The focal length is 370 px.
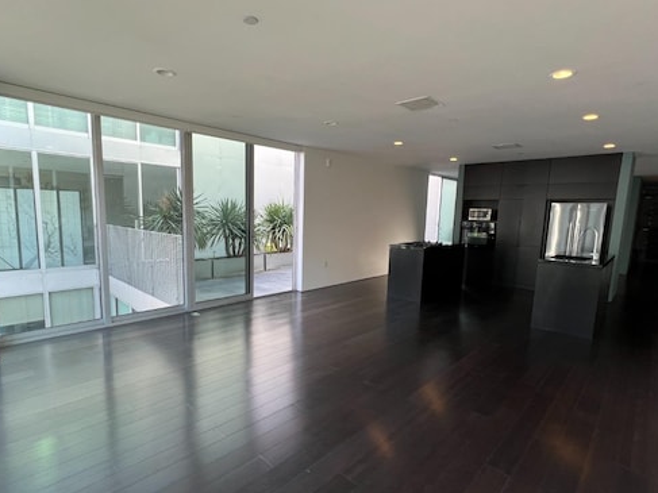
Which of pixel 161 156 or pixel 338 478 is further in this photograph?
pixel 161 156

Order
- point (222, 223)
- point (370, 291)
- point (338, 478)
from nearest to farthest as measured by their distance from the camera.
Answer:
point (338, 478) → point (222, 223) → point (370, 291)

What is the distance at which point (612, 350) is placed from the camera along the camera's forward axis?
438 cm

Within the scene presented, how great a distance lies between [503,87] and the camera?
10.8ft

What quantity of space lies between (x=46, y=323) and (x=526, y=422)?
4.79 m

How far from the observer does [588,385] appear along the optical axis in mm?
3427

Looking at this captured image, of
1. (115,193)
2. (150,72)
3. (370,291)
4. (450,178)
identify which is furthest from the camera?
(450,178)

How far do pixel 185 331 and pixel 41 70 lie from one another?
2937mm

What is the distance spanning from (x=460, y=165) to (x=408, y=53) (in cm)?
629

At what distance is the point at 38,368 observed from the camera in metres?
3.23

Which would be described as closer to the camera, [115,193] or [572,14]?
[572,14]

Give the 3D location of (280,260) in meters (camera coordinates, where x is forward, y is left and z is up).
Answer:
(8.99, 1.20, -0.34)

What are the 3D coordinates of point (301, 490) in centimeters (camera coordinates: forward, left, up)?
(197, 15, -132)

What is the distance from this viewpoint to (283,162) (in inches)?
346

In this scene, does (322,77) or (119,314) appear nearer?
(322,77)

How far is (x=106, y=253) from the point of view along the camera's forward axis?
170 inches

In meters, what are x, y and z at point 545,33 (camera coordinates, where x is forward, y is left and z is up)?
(2.34, -1.27, 1.26)

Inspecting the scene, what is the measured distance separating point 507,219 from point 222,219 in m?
5.72

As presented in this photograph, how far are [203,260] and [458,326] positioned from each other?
3.71m

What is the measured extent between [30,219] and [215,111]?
2308 millimetres

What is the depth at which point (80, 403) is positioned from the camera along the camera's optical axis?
8.85 feet

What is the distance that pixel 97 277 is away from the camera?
435 centimetres

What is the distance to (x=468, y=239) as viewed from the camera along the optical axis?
8.24m
